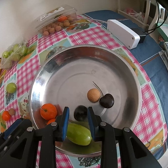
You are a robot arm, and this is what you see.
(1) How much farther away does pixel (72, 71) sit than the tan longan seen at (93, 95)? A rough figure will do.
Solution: around 2 inches
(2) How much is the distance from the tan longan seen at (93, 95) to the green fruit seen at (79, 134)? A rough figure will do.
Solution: around 3 inches
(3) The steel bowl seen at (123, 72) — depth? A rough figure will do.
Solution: around 6 inches
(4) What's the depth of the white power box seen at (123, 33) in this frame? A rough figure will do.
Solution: around 7 inches
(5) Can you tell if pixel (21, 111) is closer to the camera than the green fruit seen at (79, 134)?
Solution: nope
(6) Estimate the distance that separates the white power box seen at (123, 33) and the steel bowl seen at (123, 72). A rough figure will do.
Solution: around 5 inches
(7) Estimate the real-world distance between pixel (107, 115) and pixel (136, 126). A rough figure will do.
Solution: around 3 inches
